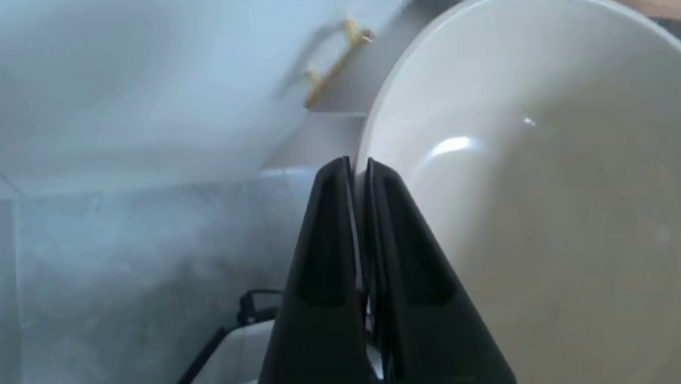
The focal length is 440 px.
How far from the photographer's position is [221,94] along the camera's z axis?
0.455 m

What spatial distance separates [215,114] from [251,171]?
304 mm

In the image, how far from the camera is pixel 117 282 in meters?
0.846

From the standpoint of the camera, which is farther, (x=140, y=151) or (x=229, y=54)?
(x=140, y=151)

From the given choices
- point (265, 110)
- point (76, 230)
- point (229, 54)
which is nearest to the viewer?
point (229, 54)

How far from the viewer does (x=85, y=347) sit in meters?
0.810

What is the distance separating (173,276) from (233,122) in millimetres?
492

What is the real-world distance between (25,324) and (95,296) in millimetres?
121

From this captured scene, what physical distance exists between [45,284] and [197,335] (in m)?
0.304

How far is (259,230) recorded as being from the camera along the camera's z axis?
99.5 centimetres

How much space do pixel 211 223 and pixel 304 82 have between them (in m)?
0.566

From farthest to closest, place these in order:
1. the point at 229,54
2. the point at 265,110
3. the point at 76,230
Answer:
the point at 76,230, the point at 265,110, the point at 229,54

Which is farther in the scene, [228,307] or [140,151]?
[228,307]

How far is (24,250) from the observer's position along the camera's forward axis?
779 millimetres

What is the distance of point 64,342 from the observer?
79.5cm

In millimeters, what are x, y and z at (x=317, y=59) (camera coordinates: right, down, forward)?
(-22, -127, 420)

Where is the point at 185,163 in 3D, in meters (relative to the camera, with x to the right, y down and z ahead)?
(-0.242, -0.044, 0.671)

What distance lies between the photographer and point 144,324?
860 mm

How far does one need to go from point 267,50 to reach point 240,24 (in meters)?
0.046

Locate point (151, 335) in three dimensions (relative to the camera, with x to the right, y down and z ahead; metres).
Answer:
(-0.384, 0.291, 0.863)

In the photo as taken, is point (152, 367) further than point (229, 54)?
Yes

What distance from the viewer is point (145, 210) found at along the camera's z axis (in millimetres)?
884

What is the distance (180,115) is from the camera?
488 millimetres
